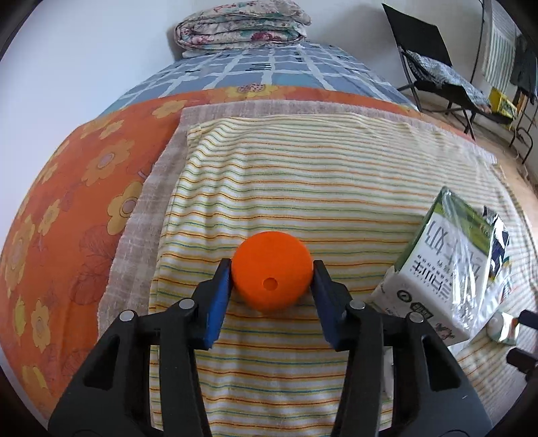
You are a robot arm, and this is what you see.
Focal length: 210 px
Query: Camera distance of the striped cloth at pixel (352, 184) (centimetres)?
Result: 17.2 centimetres.
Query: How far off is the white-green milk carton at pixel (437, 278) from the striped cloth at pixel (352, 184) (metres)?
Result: 0.113 metres.
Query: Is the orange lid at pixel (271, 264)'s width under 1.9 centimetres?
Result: No.
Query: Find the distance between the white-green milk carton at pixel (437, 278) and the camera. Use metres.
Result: 0.077 metres.
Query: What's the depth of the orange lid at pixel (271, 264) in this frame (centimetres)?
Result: 10.7 centimetres.
